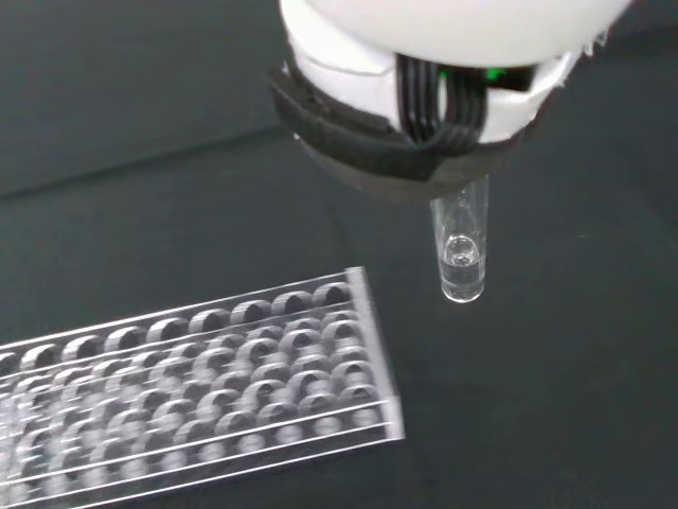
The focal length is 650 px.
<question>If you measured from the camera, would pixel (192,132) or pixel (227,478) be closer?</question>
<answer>Pixel (227,478)</answer>
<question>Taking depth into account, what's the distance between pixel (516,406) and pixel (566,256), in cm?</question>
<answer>11.5cm</answer>
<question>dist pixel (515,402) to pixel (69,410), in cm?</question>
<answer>28.3cm</answer>
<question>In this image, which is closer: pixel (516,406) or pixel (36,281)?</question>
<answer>Pixel (516,406)</answer>
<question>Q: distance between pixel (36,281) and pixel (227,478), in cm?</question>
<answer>21.5cm</answer>
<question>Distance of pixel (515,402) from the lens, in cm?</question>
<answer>39.7cm</answer>
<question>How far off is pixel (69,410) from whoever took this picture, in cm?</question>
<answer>42.2cm</answer>
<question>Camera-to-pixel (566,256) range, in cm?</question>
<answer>44.7cm</answer>
